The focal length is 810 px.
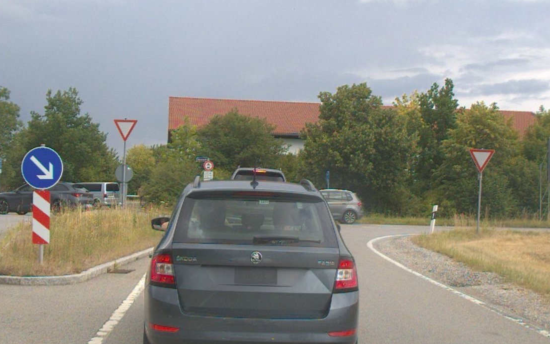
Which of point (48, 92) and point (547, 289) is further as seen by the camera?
point (48, 92)

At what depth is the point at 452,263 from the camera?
56.3 ft

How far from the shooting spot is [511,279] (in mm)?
14017

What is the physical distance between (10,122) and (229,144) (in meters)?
15.0

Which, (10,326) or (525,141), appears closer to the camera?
(10,326)

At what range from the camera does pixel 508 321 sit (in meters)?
9.44

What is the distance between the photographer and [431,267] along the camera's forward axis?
53.1 ft

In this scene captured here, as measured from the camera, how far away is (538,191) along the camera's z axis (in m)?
51.0

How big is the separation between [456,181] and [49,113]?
3226 centimetres

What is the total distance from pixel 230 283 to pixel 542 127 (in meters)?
58.4

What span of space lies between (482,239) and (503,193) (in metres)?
28.2

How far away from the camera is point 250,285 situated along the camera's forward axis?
559 centimetres

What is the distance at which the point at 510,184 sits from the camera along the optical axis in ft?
172

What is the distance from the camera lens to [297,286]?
5594mm

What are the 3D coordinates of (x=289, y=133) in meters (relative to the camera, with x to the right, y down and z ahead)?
(1.20, -3.02, 66.63)

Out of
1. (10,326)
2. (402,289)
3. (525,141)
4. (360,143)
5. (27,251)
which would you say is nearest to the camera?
(10,326)

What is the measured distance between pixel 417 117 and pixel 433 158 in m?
3.44

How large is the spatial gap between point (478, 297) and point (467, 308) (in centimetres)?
114

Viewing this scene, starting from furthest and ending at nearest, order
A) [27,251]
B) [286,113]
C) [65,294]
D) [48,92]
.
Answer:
[286,113] → [48,92] → [27,251] → [65,294]

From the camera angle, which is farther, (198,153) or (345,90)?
(198,153)

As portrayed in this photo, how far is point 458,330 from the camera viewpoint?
860 centimetres

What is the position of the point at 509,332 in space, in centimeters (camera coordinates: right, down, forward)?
(248, 161, 864)

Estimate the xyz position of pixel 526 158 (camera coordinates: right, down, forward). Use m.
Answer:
(17.22, -0.91, 55.93)
